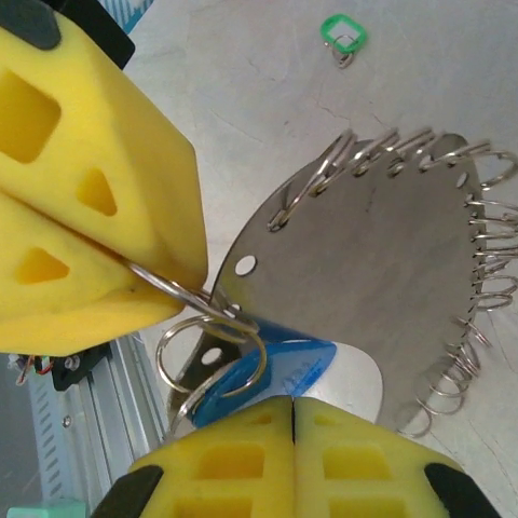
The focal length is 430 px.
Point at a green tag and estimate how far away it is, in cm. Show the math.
Position in the image: (340, 31)
Endpoints: (334, 46), (352, 21)
Apparent size = √((352 − 334)² + (46 − 21)²) = 31 px
Physical size ≈ 2.4 cm
Depth = focal length × physical size / apparent size = 430 × 2.4 / 31 = 33.3 cm
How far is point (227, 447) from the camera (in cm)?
7.1
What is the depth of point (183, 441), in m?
0.071
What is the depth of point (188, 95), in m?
0.409
